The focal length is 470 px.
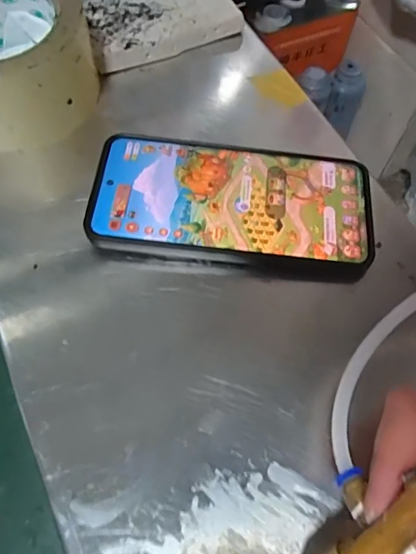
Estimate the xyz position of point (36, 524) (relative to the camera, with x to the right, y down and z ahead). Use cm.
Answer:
(-8.1, 11.7, 23.0)

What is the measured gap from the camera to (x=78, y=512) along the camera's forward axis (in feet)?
0.699

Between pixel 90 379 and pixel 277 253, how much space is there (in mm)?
118

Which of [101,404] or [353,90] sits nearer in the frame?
[101,404]

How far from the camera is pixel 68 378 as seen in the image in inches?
9.37

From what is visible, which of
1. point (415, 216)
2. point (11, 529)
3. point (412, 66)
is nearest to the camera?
point (11, 529)

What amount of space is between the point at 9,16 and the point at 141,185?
0.159 metres

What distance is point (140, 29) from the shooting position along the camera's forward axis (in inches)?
13.39

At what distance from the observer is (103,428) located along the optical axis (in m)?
0.228

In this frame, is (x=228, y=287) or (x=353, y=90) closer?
(x=228, y=287)

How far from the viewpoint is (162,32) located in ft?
1.110

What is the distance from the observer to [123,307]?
25.8cm

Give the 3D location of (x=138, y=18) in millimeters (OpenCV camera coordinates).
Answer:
(-51, -191, 346)

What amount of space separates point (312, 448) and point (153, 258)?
129mm

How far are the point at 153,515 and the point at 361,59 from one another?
1.019 m

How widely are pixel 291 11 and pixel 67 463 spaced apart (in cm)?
97.7

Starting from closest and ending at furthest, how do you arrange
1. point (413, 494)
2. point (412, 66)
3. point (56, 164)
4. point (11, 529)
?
point (413, 494), point (11, 529), point (56, 164), point (412, 66)

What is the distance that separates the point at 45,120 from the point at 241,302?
0.166 meters

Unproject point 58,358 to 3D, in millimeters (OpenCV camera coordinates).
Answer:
(-75, 41, 242)

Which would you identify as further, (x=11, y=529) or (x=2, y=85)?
(x=2, y=85)

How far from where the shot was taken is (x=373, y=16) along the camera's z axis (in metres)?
0.952

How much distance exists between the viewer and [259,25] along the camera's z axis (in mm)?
912

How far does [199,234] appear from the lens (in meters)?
0.264
